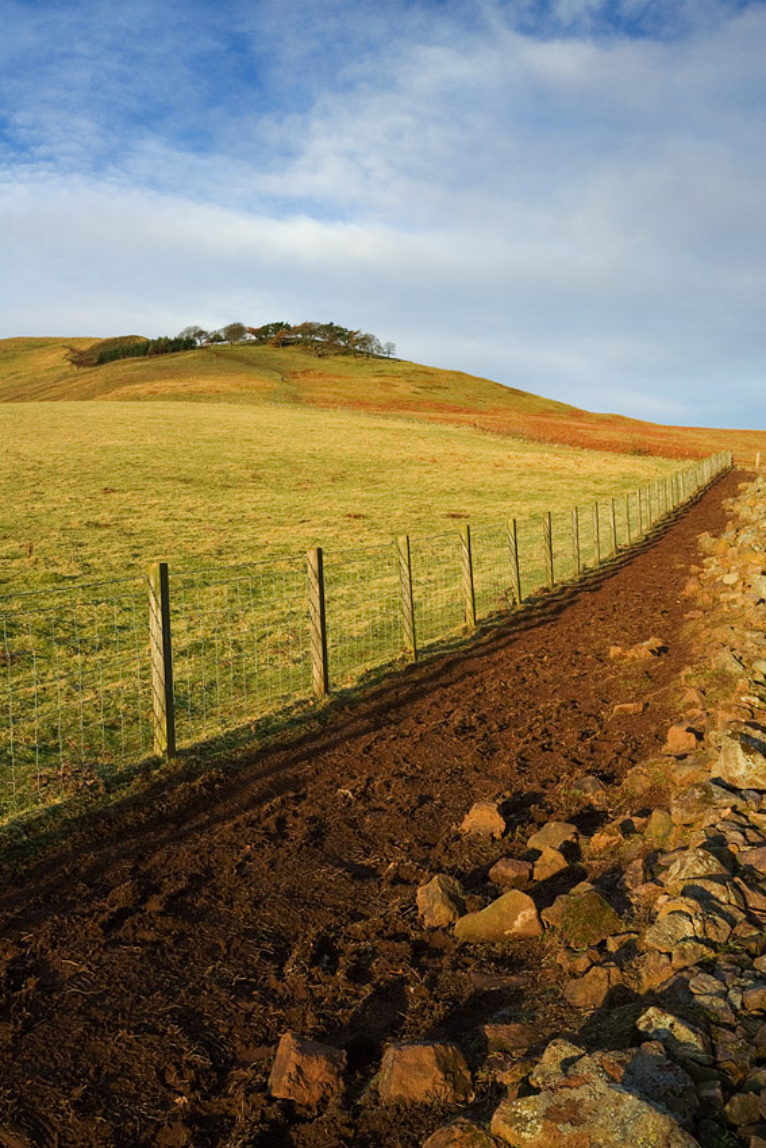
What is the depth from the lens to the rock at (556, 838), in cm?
622.3
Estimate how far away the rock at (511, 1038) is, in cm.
401.2
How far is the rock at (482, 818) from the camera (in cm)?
669.1
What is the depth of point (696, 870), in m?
5.01
